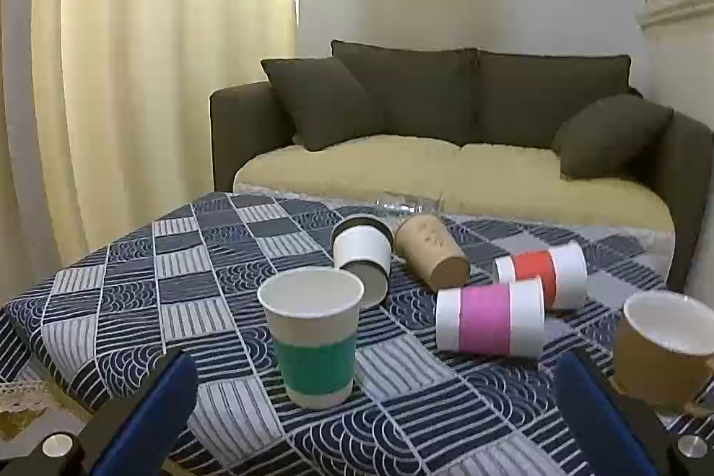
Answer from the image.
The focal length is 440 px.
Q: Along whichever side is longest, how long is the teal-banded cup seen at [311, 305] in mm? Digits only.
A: 108
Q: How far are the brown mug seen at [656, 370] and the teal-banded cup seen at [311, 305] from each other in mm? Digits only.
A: 271
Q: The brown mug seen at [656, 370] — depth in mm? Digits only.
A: 281
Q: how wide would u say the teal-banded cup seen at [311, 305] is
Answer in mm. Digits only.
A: 60
